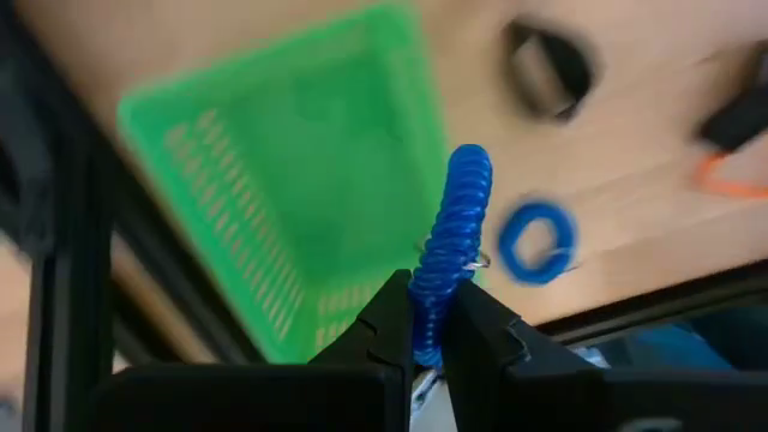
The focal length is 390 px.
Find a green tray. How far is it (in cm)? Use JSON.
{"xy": [300, 180], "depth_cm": 21.3}
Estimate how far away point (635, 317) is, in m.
0.265
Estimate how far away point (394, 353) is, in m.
0.062
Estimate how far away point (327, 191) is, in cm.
21.7
